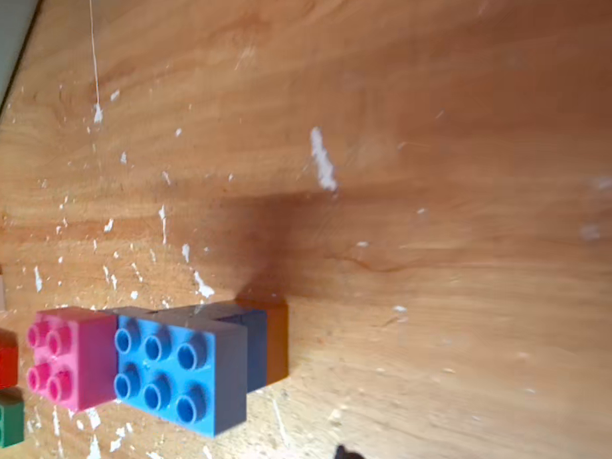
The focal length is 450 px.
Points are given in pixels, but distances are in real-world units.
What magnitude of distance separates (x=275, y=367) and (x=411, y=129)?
0.361 feet

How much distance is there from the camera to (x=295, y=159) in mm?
222

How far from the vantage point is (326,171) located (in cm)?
21.5

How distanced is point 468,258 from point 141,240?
0.579ft

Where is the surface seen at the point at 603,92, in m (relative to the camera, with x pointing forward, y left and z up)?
(0.176, -0.087, 0.040)

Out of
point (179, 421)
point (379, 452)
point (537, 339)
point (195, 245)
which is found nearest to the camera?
point (179, 421)

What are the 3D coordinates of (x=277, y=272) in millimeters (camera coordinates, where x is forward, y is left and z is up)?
(224, 16, -19)

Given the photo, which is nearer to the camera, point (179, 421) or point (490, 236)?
point (179, 421)

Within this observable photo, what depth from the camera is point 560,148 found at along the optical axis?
180 mm

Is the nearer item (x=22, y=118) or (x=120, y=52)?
(x=120, y=52)

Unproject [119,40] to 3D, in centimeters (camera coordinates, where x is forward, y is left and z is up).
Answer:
(28.3, 12.7, 12.2)

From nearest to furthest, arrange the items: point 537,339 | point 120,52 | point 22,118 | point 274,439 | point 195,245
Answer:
point 537,339
point 274,439
point 195,245
point 120,52
point 22,118

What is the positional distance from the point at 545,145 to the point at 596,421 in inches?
3.24

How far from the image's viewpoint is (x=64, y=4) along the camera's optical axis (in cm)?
31.6

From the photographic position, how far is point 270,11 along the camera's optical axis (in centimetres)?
23.0

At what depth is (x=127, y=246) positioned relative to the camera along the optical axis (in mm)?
274

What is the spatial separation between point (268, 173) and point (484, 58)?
0.094 metres

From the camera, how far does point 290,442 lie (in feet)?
0.719

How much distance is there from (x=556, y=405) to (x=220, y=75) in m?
0.192

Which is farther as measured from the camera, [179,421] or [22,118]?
[22,118]

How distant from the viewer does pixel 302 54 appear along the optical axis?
222 millimetres

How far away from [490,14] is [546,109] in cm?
3.8

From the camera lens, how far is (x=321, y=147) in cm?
21.6
